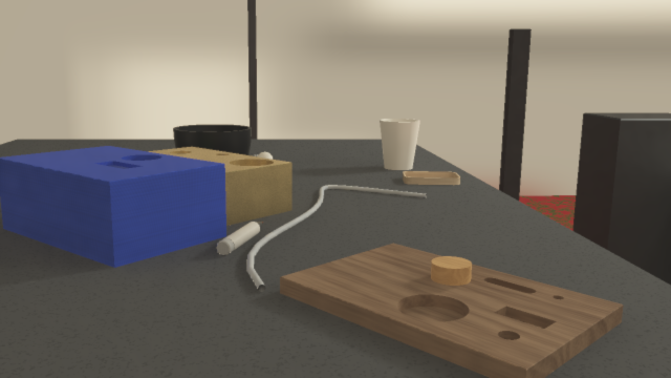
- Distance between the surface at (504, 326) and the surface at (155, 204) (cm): 32
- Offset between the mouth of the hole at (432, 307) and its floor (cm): 1
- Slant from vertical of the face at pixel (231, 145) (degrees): 7
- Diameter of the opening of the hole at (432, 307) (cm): 5
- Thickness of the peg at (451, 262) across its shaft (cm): 3
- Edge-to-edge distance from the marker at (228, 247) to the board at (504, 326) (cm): 10
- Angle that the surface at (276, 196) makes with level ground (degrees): 90
